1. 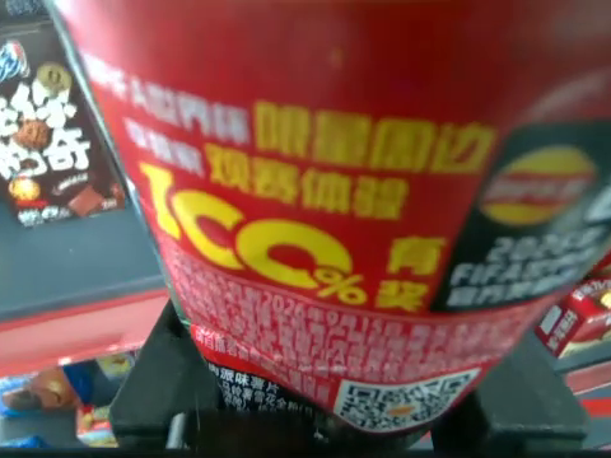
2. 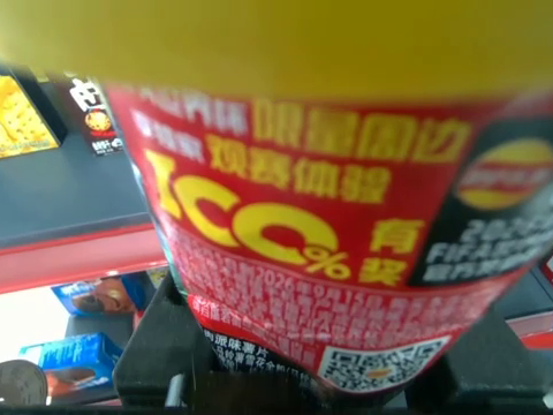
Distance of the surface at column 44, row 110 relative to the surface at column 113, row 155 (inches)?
3.0 in.
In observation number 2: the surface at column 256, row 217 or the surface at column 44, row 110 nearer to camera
The surface at column 256, row 217.
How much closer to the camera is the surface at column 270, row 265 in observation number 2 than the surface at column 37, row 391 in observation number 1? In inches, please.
21.9 in.
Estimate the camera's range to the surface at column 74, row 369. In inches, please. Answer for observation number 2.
22.4 in.
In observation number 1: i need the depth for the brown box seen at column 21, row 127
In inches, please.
10.9 in.
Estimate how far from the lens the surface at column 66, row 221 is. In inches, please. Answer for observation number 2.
11.9 in.
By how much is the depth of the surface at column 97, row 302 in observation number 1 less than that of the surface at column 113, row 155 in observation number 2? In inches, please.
3.0 in.
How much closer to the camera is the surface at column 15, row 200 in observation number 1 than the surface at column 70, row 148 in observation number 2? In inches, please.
2.1 in.
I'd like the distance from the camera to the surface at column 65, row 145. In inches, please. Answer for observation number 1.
11.6 in.
